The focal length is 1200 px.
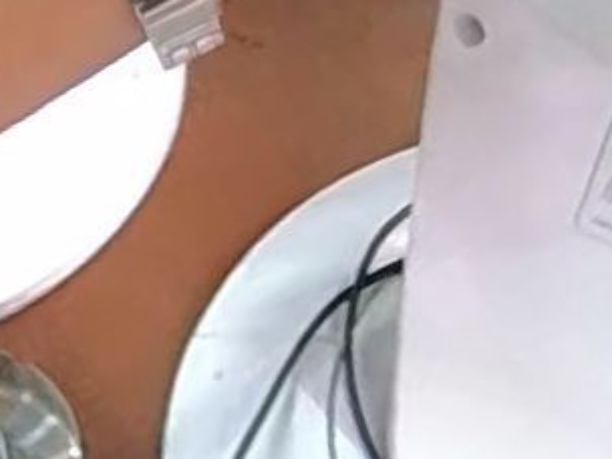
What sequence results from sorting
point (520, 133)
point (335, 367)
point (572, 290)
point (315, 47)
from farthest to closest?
point (315, 47), point (335, 367), point (572, 290), point (520, 133)

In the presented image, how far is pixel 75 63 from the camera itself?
264 millimetres

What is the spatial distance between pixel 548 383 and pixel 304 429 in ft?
0.388

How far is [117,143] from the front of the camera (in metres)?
0.577

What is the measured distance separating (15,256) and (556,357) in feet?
0.892

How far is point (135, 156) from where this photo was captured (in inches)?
22.98

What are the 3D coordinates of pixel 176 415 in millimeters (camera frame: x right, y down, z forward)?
(-55, 79, 507)

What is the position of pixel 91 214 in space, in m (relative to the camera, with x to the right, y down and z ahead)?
(-0.101, -0.007, 0.561)

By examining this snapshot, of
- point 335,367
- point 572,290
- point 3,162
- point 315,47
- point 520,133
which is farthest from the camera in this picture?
point 315,47

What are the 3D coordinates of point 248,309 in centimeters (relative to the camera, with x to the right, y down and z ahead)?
(-2.5, 3.5, 52.9)

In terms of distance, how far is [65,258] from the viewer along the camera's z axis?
0.552 m

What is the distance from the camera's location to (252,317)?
1.714 ft

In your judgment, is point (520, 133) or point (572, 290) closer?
point (520, 133)

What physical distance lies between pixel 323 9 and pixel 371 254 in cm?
20.7

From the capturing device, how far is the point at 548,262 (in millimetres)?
338

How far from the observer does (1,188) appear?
21.28 inches

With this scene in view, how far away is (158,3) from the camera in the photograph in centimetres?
25.8

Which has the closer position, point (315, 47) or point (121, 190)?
point (121, 190)

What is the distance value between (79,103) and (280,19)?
5.69 inches

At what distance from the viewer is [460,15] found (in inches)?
11.71

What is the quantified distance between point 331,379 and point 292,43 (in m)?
0.238

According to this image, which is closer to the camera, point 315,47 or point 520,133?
point 520,133

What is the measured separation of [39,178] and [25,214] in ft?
0.058
